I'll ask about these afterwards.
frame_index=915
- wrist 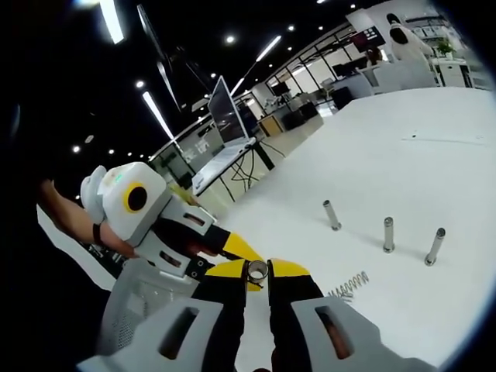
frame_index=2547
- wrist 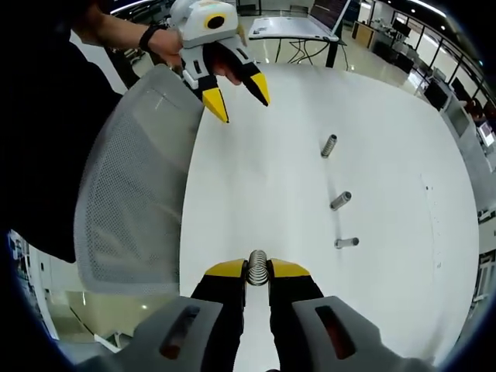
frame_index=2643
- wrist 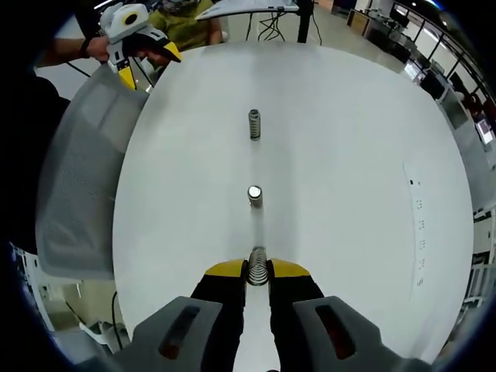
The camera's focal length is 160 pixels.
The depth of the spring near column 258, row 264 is 0.11 m.
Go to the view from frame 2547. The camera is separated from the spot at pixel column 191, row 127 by 0.36 m.
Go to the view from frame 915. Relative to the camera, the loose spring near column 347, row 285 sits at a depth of 0.16 m.
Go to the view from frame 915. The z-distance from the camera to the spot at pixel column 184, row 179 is 5.15 m.
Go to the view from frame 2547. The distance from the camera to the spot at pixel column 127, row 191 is 0.24 m.
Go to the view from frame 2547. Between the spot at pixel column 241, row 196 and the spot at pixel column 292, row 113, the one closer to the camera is the spot at pixel column 241, row 196.
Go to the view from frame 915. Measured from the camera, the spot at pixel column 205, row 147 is 5.38 m away.
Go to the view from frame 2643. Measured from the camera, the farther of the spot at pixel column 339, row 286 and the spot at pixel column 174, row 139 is the spot at pixel column 174, row 139.
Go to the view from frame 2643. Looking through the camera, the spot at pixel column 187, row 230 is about 0.21 m away.
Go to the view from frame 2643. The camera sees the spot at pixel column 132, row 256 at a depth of 0.20 m.
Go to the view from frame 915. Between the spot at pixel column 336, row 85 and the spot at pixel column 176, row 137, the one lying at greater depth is the spot at pixel column 176, row 137.
